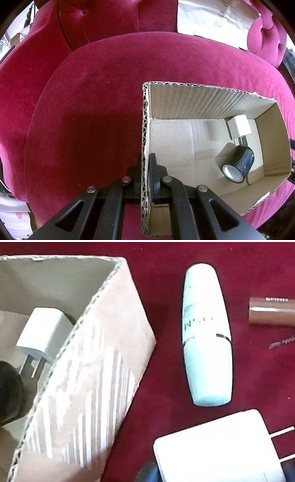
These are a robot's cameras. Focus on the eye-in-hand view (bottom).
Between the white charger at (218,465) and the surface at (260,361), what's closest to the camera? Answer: The nearer one is the white charger at (218,465).
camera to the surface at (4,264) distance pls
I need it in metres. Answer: Somewhere near 0.166 metres.
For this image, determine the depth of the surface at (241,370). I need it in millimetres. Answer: 148 millimetres or so.
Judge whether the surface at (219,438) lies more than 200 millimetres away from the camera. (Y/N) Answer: N
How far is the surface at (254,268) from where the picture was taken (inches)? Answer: Maybe 7.1 inches.
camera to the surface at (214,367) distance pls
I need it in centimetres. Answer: The depth is 13.6 centimetres.
